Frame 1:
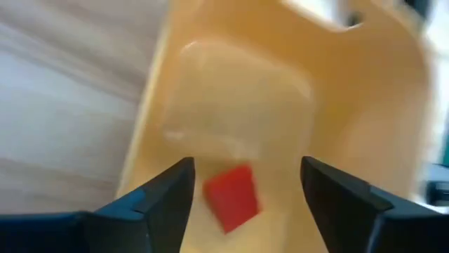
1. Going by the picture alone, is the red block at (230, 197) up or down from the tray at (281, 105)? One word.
down
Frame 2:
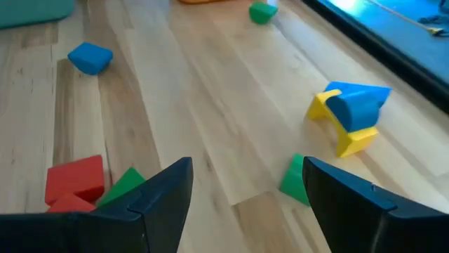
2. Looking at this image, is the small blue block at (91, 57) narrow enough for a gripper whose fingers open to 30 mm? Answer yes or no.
no
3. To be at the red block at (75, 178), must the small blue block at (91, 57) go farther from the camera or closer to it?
closer
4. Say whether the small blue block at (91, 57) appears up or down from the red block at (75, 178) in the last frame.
up
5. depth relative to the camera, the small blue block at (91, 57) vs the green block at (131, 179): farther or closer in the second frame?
farther
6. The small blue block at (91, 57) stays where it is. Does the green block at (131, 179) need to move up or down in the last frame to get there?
up
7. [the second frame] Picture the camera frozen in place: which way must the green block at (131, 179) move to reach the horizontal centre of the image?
right
